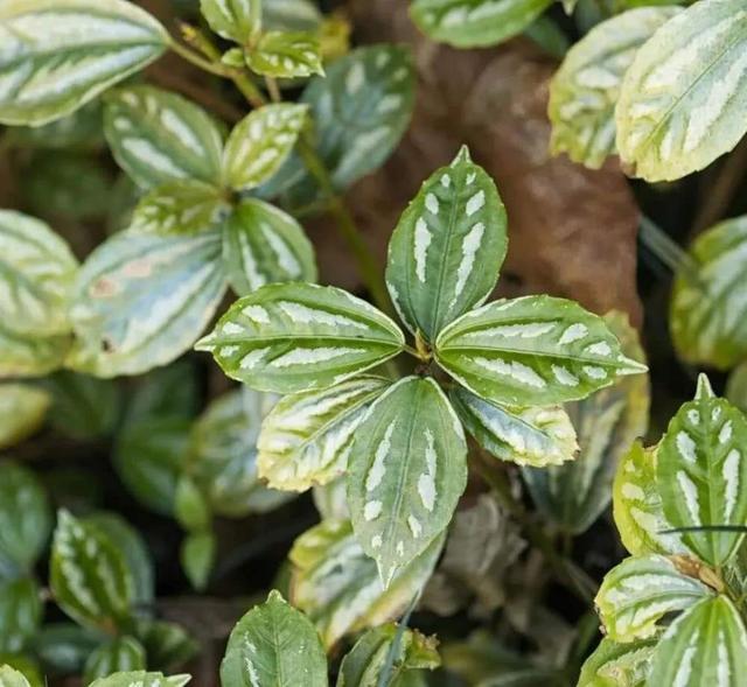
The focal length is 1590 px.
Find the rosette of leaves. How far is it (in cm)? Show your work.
Position in the image: (417, 407)
Endpoints: (259, 460), (560, 299)
Apparent size = √((560 − 259)² + (460 − 299)²) = 341 px
Real size ≈ 9.9 cm
Distance from the camera = focal length × real size ÷ apparent size = 1590 × 9.9 ÷ 341 = 46.2 cm
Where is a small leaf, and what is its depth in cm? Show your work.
Position in the image: (300, 337)
Endpoints: (197, 342), (400, 333)
Apparent size = √((400 − 197)² + (342 − 333)²) = 203 px
Real size ≈ 5.9 cm
Distance from the camera = focal length × real size ÷ apparent size = 1590 × 5.9 ÷ 203 = 46.2 cm
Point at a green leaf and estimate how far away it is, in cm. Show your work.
Position in the image: (531, 352)
Endpoints: (435, 348), (643, 366)
Apparent size = √((643 − 435)² + (366 − 348)²) = 209 px
Real size ≈ 5.9 cm
Distance from the camera = focal length × real size ÷ apparent size = 1590 × 5.9 ÷ 209 = 44.9 cm
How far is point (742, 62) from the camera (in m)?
0.479
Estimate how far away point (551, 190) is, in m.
0.601
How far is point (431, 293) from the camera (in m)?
0.472
